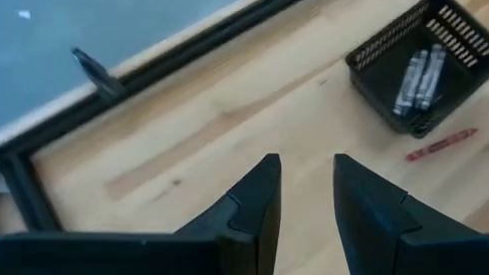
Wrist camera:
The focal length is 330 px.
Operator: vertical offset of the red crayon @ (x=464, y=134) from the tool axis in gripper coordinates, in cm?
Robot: 9.5 cm down
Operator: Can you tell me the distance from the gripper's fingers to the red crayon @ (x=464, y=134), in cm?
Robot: 33.6 cm
